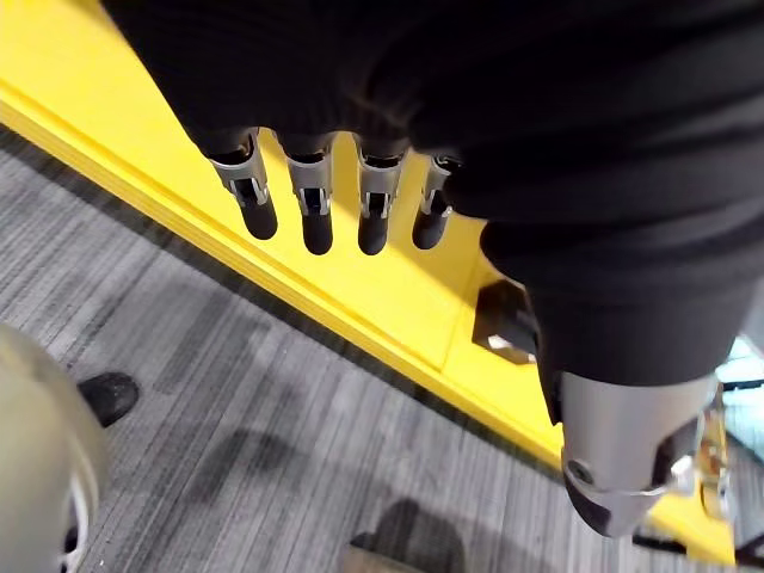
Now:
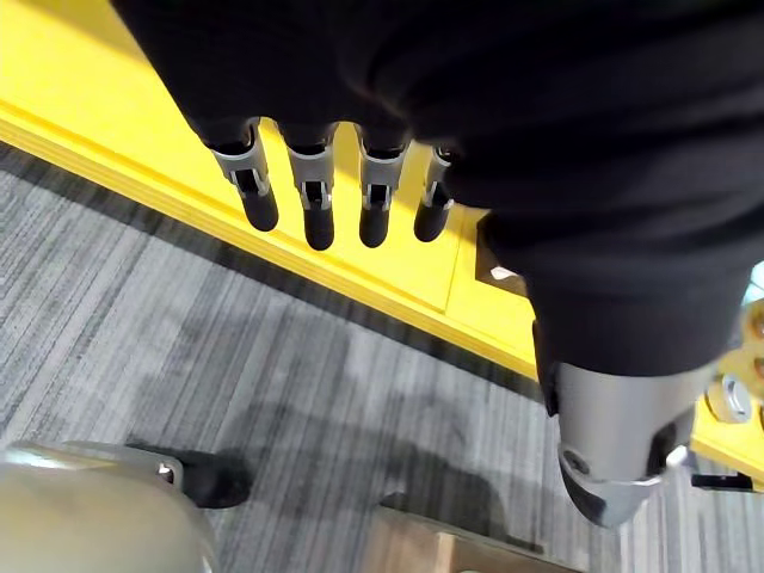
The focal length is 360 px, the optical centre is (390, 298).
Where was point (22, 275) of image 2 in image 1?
[22, 272]
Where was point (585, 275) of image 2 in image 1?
on the gripper
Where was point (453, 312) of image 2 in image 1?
[448, 371]
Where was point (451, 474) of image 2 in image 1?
[421, 517]
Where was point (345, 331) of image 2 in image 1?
[338, 366]
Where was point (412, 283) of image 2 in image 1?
[417, 341]
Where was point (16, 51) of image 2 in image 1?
[66, 64]
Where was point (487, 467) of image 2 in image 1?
[454, 513]
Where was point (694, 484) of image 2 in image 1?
[635, 543]
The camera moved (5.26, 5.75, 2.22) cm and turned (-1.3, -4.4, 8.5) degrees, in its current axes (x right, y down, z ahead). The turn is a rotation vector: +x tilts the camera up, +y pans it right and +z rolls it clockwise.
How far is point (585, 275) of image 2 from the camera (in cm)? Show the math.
Match in image 1: it moves with the camera, so can't triangulate
Depth by eye: about 6.1 cm
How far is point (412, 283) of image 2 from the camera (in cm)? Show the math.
Match in image 1: (417, 341)
Lens distortion: small
With the camera's turn undone = (417, 341) rotated by (1.3, 4.4, -8.5) degrees = (450, 327)
Parallax in y = 327 - 283 = 44 px
Pixels from centre = 327 - 298 = 29 px
Depth = (focal length * move down - pixels from centre * move ahead) / parallax = (360 * 5.75 - 29 * 2.22) / 44 = (2070 - 64.38) / 44 = 2005.62 / 44 = 45.6 cm
